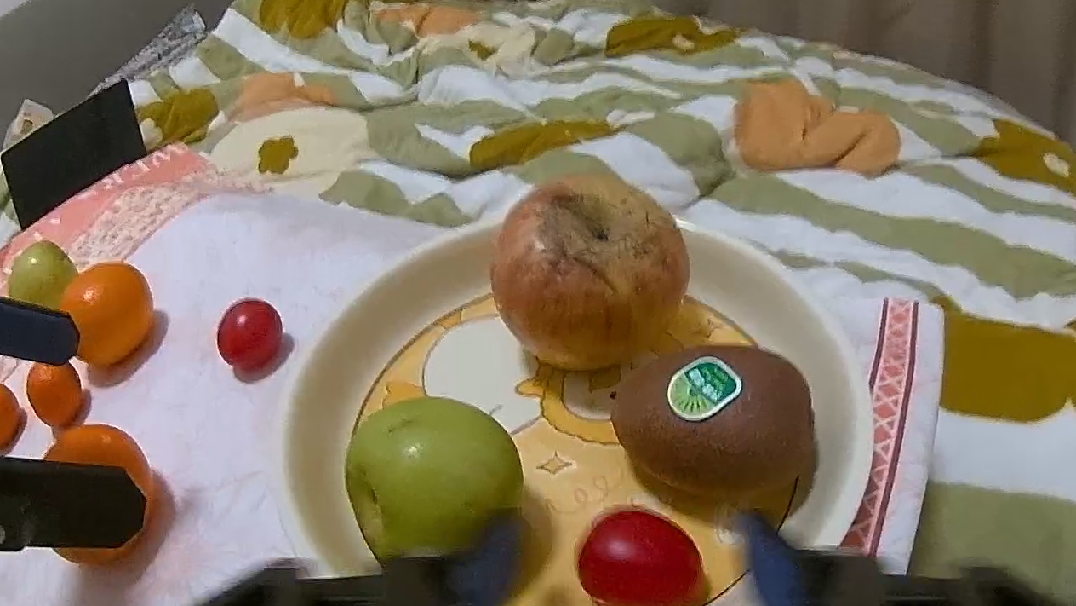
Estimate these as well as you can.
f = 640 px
Judging by the photo, is the plate at [421, 330] more to the left or more to the right than the reddish apple at [592, 261]? Answer: Left
Compared with the green apple at [431, 468], is the plate at [421, 330] closer to the camera or farther from it? Answer: Farther
is the reddish apple at [592, 261] narrow enough for a gripper opening of 3 cm? (yes/no) Answer: No
So if the reddish apple at [592, 261] were to go to where the green apple at [431, 468] is, what's that move in the camera's left/right, up/down and forward/back? Answer: 4.0 cm left, 6.1 cm down, 4.3 cm back
